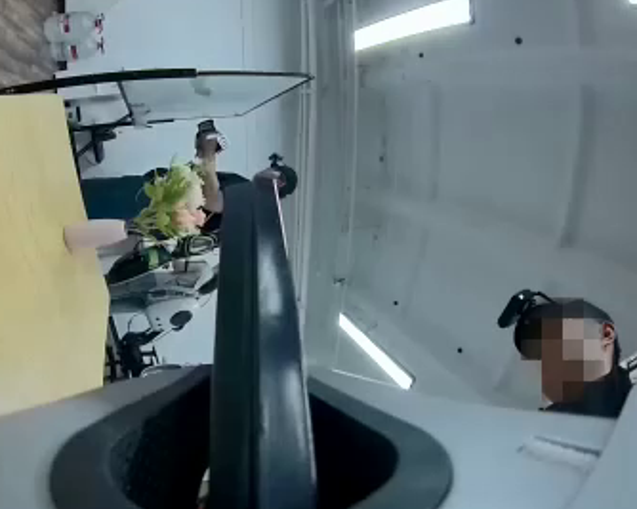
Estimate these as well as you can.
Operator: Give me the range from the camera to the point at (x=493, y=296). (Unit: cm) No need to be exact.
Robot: 289 centimeters
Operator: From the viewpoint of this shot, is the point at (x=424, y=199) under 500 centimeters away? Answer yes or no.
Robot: yes
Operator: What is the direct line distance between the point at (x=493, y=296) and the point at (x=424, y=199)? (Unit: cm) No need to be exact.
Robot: 130 centimeters
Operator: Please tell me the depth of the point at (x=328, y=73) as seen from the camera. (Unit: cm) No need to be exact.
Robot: 327 centimeters
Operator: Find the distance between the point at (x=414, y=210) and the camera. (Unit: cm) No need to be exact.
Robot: 354 centimeters
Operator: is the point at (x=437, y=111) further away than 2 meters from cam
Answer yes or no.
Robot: yes
